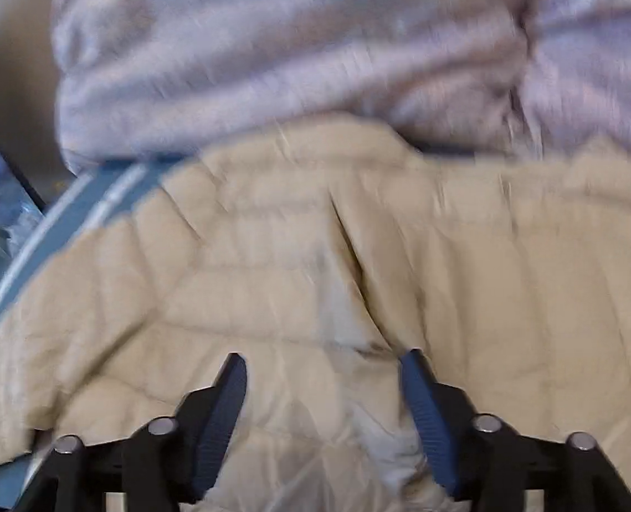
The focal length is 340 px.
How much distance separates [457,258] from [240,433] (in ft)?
0.485

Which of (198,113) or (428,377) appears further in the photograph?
(198,113)

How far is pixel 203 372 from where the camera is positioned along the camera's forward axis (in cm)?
16.5

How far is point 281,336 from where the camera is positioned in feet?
0.551

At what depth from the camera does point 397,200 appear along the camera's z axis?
213mm

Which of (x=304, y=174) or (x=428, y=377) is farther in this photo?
(x=304, y=174)

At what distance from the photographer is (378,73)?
0.247 m

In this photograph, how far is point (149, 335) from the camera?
187mm

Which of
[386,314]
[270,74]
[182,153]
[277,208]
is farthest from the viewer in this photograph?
[182,153]

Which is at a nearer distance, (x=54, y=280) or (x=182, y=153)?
(x=54, y=280)

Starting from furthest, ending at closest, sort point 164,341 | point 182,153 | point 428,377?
point 182,153
point 164,341
point 428,377

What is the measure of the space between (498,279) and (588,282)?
2.49 inches

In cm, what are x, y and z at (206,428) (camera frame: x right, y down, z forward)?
(-2.8, 4.3, 7.5)

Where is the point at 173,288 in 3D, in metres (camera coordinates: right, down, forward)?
(-0.092, 0.020, 0.207)

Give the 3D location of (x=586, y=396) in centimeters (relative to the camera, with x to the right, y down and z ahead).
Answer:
(13.4, 6.8, 11.8)

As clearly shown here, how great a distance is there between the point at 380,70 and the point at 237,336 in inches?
8.96

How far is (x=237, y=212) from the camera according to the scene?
0.235 m

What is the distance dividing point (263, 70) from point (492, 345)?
0.300 m

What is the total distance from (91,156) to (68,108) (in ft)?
0.288

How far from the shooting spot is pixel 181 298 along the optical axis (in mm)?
200

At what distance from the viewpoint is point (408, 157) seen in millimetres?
236

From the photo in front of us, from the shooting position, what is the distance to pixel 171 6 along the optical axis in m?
0.273

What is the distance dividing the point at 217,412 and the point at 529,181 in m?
0.236
